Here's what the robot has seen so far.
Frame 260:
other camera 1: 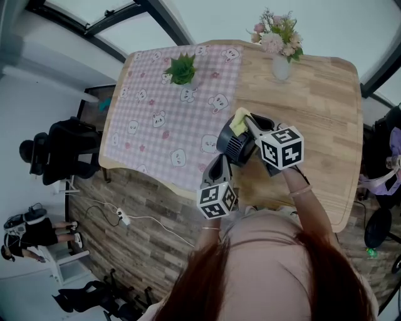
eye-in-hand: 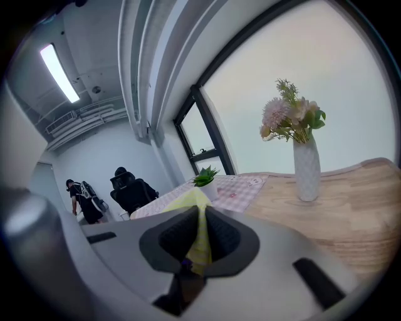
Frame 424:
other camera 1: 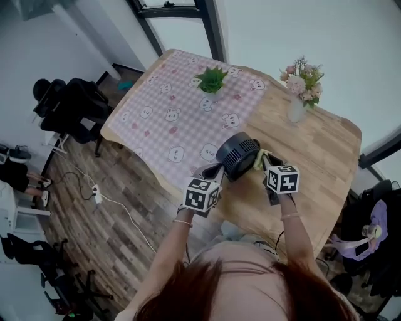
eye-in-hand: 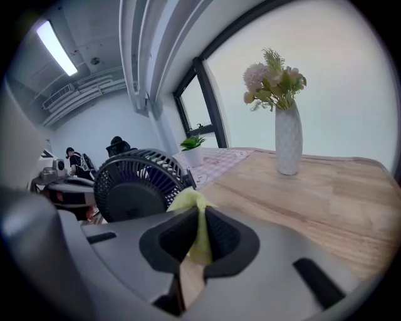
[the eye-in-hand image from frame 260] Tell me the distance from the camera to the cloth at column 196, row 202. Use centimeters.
11.3

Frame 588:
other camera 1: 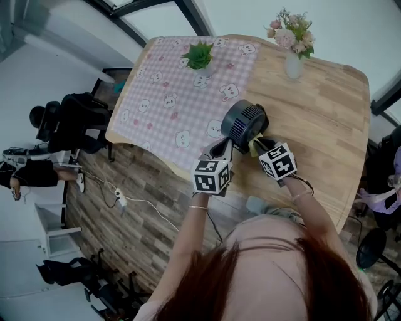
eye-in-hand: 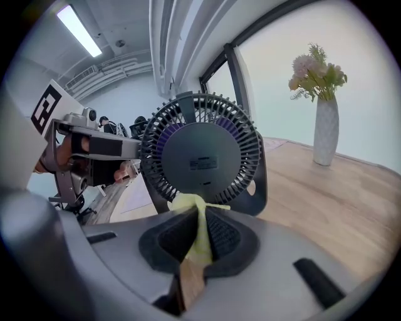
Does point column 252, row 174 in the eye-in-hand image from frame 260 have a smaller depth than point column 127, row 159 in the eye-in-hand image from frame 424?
No.

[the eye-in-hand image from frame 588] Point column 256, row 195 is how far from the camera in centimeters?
13.7

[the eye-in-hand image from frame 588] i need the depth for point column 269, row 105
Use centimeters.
71.5

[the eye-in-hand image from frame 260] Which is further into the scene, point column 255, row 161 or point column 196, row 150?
point column 196, row 150

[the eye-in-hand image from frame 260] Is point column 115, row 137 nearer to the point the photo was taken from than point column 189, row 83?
No.

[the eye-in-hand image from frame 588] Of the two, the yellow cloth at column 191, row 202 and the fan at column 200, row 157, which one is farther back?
yellow cloth

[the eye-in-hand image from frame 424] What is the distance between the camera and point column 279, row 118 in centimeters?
18.4

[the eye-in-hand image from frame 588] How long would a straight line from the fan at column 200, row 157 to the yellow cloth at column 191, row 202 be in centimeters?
6.1

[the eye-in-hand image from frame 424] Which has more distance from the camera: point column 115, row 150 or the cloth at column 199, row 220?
point column 115, row 150

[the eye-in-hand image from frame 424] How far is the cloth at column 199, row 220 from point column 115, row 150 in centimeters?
142.2

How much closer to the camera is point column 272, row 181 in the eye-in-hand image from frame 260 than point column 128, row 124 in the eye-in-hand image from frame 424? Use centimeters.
170.3

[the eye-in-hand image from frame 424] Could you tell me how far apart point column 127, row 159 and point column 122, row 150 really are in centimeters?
140.1

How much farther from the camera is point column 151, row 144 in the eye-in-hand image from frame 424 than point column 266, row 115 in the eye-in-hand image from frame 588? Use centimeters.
162.5

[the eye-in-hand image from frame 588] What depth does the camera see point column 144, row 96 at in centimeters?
205.0

